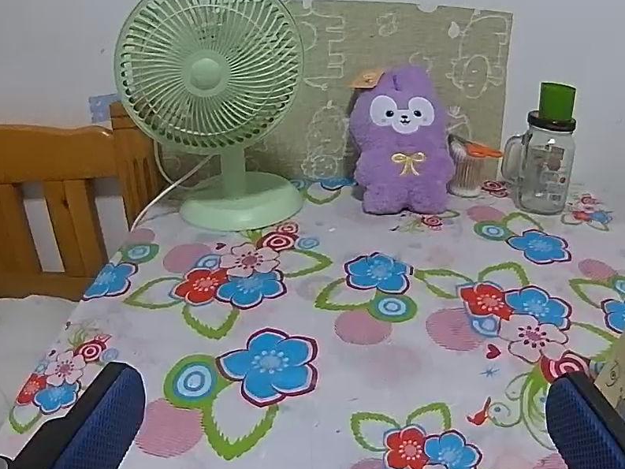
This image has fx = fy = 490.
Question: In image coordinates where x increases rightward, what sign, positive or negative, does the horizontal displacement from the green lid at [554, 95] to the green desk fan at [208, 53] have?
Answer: Negative.

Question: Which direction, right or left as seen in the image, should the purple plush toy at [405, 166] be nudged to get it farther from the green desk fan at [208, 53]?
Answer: Right.

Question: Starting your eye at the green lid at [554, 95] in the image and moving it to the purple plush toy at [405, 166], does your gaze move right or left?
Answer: Left.

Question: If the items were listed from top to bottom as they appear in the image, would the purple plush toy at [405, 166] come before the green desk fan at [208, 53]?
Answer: No.

